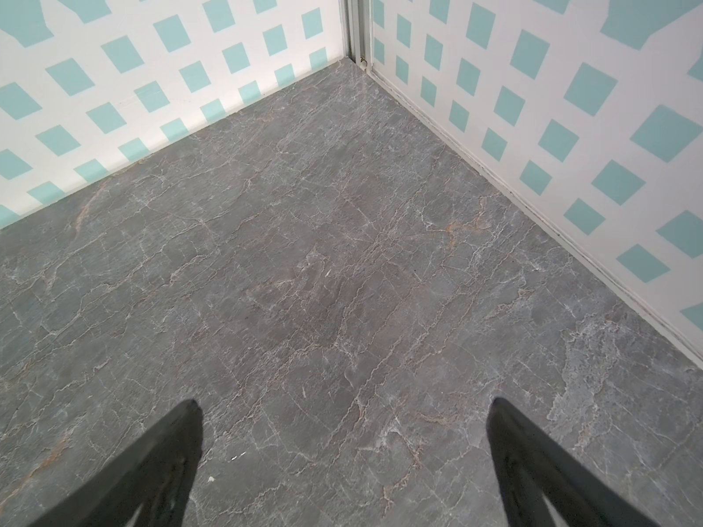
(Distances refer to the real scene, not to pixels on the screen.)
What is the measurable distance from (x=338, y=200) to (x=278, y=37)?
26.3 cm

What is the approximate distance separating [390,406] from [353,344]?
0.05 metres

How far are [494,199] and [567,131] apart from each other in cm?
8.0

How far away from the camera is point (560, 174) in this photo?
0.30m

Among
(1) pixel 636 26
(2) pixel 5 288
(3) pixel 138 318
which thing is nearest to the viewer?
(1) pixel 636 26

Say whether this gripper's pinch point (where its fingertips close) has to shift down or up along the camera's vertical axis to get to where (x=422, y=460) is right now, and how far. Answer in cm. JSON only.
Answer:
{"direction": "down", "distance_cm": 8.5}

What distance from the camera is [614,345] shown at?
0.24 m

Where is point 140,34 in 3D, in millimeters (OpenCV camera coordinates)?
(-242, -246, 323)

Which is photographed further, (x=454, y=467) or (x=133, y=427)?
(x=133, y=427)

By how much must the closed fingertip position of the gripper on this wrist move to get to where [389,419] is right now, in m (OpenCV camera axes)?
(0.032, 0.064, 0.135)

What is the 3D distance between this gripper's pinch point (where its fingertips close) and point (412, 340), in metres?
0.17

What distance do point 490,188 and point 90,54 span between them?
45.9 cm

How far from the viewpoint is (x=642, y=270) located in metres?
0.28

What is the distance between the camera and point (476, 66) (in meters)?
0.32

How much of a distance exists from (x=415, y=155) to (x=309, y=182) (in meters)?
0.13

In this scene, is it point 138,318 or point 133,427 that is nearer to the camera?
point 133,427

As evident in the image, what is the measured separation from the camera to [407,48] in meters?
0.40

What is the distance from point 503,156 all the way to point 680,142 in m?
0.15

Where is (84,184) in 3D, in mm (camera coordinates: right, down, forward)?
(-371, -103, 397)

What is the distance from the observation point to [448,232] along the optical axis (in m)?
0.29

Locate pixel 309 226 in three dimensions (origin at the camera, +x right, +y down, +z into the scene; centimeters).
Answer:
(-4.4, -3.7, 31.1)

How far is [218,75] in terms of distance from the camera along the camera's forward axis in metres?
0.40

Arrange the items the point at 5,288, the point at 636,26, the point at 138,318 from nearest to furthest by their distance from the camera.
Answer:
1. the point at 636,26
2. the point at 138,318
3. the point at 5,288

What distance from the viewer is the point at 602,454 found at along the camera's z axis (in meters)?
0.21

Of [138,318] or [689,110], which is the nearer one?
[689,110]

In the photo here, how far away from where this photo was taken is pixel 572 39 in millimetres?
229

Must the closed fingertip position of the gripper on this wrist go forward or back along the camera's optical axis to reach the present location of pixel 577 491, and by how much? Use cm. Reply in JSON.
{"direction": "back", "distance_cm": 3.1}
